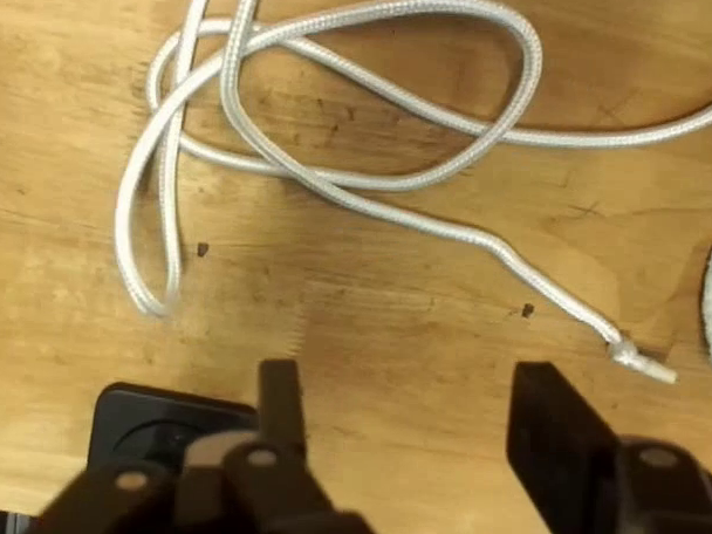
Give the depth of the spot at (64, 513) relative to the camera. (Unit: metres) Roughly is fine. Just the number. 0.11
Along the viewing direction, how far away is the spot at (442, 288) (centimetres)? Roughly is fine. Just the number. 37
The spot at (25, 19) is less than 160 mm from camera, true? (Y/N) N
